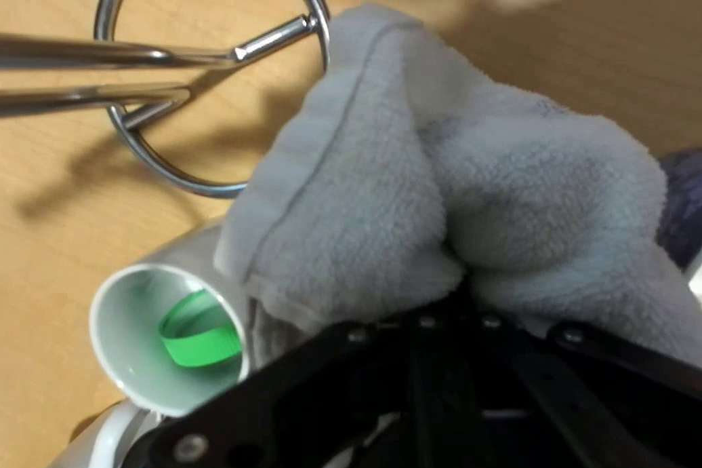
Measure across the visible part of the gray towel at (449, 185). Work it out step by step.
Real size ≈ 10.0 cm
Edges: (248, 180), (665, 192)
Size in the image = √((665 − 248)² + (192 − 180)²) = 417 px
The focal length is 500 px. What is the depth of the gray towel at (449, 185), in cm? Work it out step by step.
Depth = focal length × real size ÷ size in the image = 500 × 10.0 ÷ 417 = 12.0 cm
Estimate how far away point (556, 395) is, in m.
0.092
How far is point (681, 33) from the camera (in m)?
0.213
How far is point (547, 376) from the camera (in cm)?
9.7
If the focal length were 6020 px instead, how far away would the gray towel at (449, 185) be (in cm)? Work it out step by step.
Depth = focal length × real size ÷ size in the image = 6020 × 10.0 ÷ 417 = 144.4 cm
